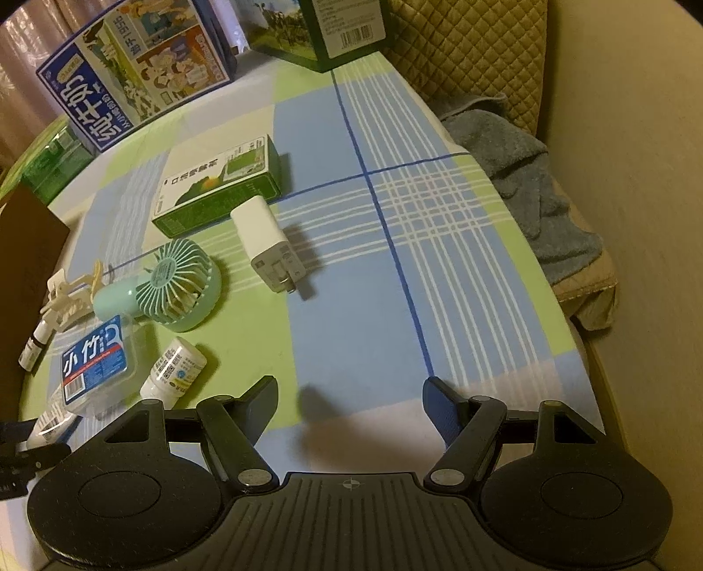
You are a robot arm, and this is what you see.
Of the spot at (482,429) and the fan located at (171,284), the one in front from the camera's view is the spot at (482,429).
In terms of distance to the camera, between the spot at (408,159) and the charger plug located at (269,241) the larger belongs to the spot at (408,159).
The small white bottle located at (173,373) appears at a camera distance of 7.0 inches.
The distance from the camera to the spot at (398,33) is 17.0 inches.
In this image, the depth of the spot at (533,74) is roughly 20.1 inches.
